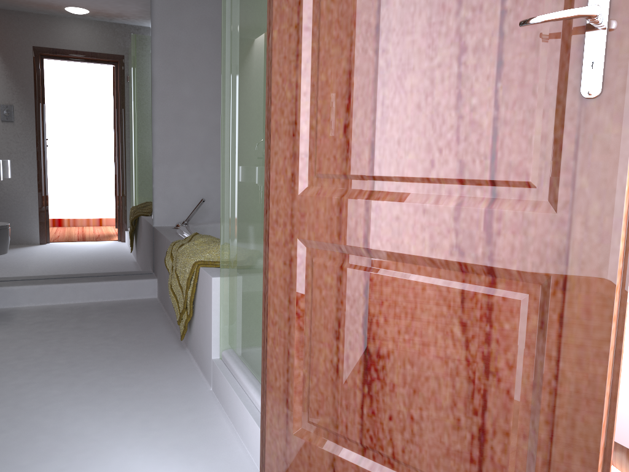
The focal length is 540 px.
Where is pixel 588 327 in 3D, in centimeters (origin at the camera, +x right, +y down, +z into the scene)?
(38, 13, 76)

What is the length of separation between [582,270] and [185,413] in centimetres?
156

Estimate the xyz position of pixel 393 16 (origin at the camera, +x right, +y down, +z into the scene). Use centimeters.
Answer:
(14, -38, 94)

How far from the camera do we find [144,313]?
10.5ft

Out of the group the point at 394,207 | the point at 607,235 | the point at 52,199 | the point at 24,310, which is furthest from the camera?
the point at 52,199

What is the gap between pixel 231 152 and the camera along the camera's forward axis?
79.3 inches

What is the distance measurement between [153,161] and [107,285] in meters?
0.87

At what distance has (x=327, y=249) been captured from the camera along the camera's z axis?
3.53 ft

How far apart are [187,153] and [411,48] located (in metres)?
3.01

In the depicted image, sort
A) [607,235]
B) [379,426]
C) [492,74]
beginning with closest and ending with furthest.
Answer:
[607,235] < [492,74] < [379,426]

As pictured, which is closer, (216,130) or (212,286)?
(212,286)

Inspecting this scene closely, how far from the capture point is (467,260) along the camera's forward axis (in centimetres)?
87

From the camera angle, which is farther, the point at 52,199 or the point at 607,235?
the point at 52,199

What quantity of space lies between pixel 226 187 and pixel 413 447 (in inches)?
51.8

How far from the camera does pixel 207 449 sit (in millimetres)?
1701

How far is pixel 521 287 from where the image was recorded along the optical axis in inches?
32.6

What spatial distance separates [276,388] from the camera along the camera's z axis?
120cm

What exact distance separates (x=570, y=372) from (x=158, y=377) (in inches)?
72.5

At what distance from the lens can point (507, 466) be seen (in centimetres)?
86

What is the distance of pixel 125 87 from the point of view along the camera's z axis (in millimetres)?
3503

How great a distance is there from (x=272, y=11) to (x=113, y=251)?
278 cm

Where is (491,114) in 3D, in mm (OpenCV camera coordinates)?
(270, -186, 834)
